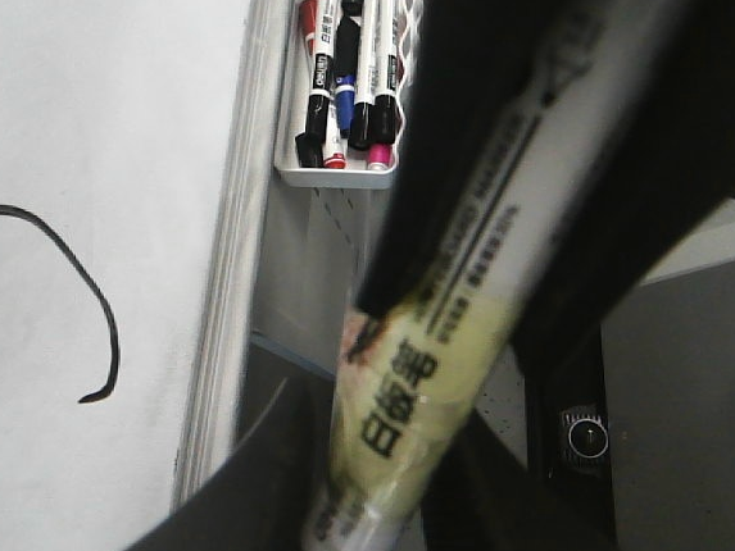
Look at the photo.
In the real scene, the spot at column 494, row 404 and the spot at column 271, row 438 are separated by 100.9cm, point to point.
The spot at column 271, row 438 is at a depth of 9.0cm.
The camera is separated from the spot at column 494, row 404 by 105.6cm.
